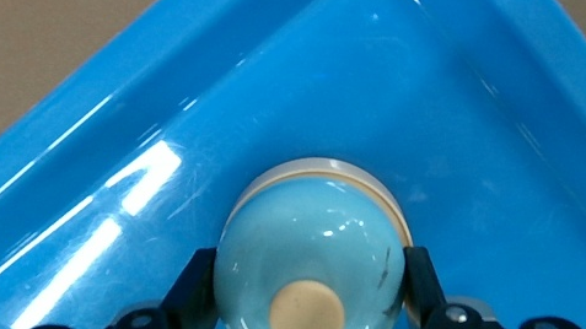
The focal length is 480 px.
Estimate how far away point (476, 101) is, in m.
0.162
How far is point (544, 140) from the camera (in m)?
0.160
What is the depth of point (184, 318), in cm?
12.0
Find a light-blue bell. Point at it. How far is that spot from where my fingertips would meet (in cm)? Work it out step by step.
Where the fingertips would meet: at (310, 268), depth: about 16.4 cm
Light-blue bell: at (310, 271), depth: about 12.9 cm
Ahead = object depth - fingertip depth = 12.9 - 16.4 = -3.5 cm
Right of the fingertips: about 0.2 cm
Down from the fingertips: about -1.2 cm
Straight-line distance = sqrt(ahead^2 + right^2 + down^2) = sqrt((-3.5)^2 + 0.2^2 + (-1.2)^2) = 3.7 cm
